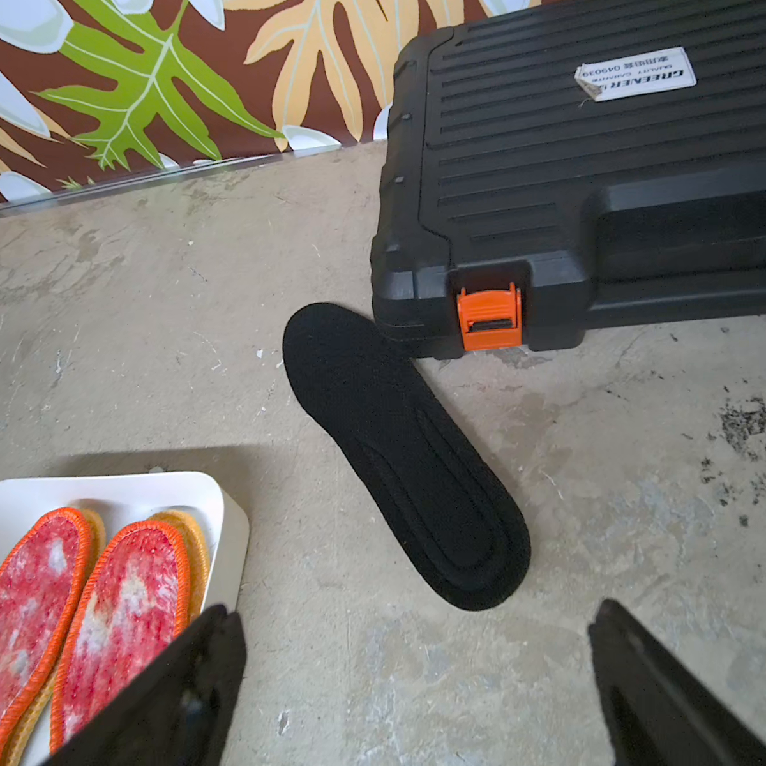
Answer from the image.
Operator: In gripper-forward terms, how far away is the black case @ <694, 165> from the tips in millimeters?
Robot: ~195 mm
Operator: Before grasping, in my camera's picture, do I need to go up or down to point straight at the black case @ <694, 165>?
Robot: up
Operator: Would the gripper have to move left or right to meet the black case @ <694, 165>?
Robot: right
